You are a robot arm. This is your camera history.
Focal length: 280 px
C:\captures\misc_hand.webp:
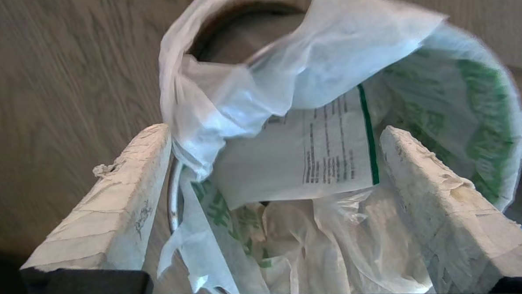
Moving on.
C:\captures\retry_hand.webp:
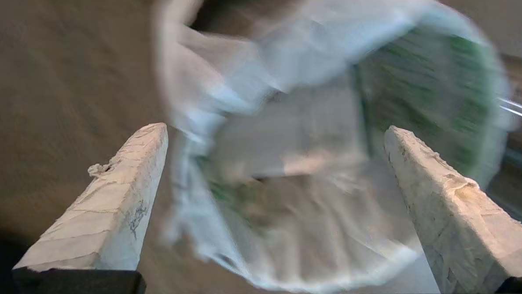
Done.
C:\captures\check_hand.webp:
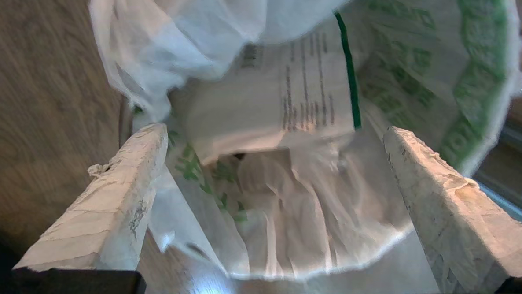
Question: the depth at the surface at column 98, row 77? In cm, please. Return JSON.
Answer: {"answer_cm": 39.7}

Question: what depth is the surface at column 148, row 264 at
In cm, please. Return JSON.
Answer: {"answer_cm": 59.1}

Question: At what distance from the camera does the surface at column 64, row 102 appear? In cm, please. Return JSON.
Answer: {"answer_cm": 39.6}

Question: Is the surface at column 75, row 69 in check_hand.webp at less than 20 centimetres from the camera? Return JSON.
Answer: {"answer": false}

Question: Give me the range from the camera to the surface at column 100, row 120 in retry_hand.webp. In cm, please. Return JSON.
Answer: {"answer_cm": 43.6}

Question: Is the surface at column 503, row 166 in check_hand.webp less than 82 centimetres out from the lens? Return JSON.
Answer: {"answer": true}

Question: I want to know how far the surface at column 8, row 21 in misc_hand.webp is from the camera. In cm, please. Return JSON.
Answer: {"answer_cm": 35.4}

